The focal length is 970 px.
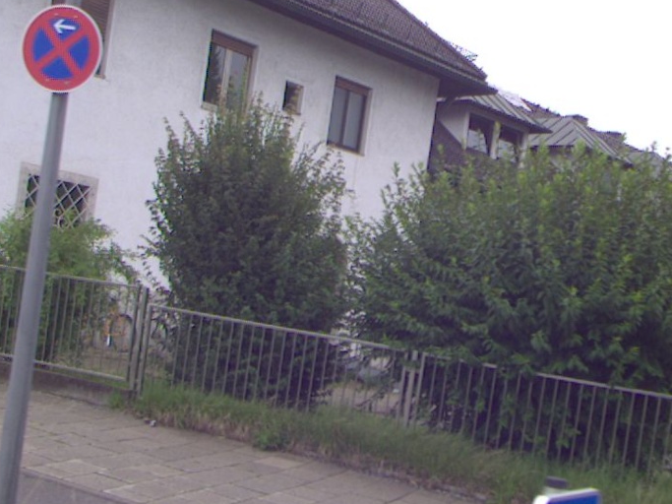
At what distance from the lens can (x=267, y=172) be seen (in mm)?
10282

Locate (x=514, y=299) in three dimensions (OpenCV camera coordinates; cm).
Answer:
(169, 44, 906)

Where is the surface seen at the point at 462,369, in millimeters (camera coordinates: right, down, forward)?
(1224, 1094, 9225)

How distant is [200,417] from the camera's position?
950cm

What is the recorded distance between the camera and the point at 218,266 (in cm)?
1031

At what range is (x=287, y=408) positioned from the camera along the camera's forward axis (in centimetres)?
938

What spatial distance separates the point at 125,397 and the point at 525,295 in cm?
416

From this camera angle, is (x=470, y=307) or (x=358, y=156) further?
(x=358, y=156)

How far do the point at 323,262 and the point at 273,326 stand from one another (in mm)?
1357

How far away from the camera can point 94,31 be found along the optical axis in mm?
4920

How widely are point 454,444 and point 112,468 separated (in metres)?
3.08

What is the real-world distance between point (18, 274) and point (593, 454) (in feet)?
21.3

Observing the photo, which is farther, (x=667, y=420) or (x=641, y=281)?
(x=667, y=420)

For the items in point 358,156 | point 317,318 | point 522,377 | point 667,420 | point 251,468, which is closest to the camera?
point 251,468

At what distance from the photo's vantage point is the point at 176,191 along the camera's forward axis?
10.6m

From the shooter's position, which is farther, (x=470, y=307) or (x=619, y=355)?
(x=470, y=307)

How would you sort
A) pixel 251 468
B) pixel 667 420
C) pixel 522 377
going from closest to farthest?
pixel 251 468, pixel 522 377, pixel 667 420

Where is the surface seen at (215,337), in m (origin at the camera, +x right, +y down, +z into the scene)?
(-1.27, 0.88, 10.43)

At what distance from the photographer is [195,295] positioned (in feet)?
34.5

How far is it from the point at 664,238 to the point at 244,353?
4.45 metres

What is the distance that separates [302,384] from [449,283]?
7.26ft

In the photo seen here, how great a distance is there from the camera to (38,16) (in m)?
4.99

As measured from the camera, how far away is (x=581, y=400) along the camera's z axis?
359 inches
